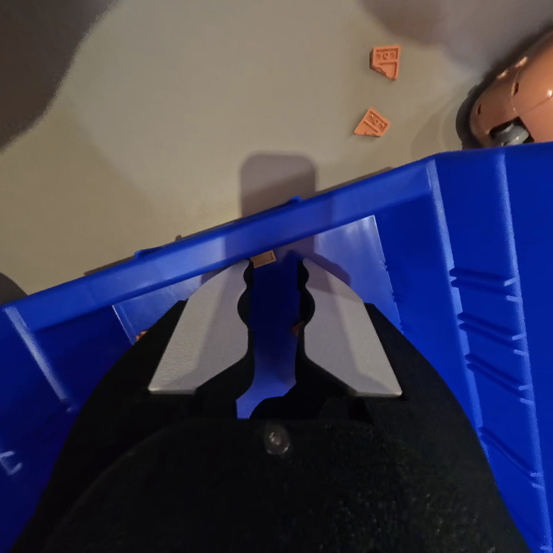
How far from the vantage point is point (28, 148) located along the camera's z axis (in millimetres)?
135

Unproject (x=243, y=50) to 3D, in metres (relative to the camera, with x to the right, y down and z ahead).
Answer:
(-0.019, -0.129, 0.132)

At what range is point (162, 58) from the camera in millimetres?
131

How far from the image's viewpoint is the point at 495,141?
125mm

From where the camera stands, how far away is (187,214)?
14.8 centimetres

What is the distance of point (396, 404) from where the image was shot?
0.200 feet

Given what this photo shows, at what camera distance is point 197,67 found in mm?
132

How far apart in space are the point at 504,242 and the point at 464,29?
0.145m

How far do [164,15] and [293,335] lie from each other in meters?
0.203

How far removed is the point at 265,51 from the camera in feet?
0.437

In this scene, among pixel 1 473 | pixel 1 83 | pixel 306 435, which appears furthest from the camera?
pixel 1 83

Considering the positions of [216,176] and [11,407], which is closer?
[11,407]

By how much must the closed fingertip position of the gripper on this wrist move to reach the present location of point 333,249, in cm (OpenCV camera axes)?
(3.8, -1.0, 1.2)

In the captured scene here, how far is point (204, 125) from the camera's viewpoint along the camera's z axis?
0.139 m

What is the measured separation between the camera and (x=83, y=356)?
12.3cm

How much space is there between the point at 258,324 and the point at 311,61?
165 millimetres

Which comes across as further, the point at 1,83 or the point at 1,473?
the point at 1,83

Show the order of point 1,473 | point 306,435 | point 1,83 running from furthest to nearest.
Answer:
point 1,83 → point 1,473 → point 306,435

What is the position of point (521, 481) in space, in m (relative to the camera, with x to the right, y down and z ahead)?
(0.120, 0.100, 0.114)

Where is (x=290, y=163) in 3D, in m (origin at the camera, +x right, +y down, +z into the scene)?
(0.009, -0.071, 0.146)

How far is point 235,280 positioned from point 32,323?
9.1cm

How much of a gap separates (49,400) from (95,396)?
7.4 cm

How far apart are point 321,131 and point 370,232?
7.1 cm

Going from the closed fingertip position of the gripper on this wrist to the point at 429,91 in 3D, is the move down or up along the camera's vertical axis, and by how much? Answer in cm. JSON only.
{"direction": "up", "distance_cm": 10.5}

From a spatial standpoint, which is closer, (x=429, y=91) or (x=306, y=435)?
(x=306, y=435)

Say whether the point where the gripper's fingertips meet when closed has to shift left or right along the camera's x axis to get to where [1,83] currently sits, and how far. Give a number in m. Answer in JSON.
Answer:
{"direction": "left", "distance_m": 0.152}

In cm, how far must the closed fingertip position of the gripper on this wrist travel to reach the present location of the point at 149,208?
8.6
